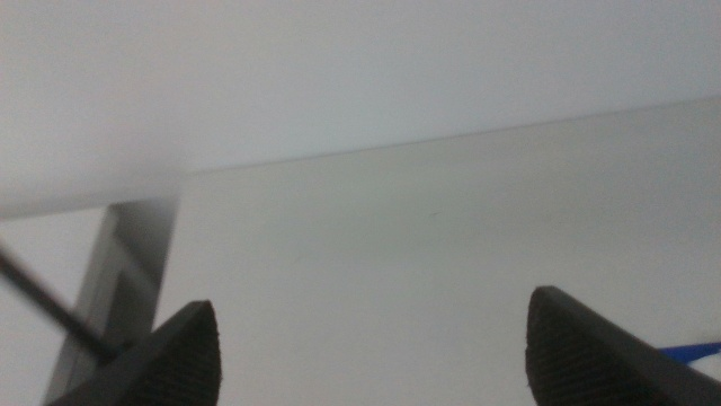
**Question:** The grey upright post located at x=103, y=273 — depth?
[A] 35.8 cm
[B] 63.0 cm
**Answer:** [B]

**Question:** The surface at x=16, y=146 — depth?
[A] 34.4 cm
[B] 61.5 cm
**Answer:** [B]

**Question:** The surface at x=632, y=353 — depth?
[A] 6.0 cm
[B] 8.7 cm
[C] 12.6 cm
**Answer:** [B]

**Question:** The surface at x=8, y=44 — depth?
[A] 78.4 cm
[B] 117.1 cm
[C] 52.5 cm
[D] 175.0 cm
**Answer:** [C]

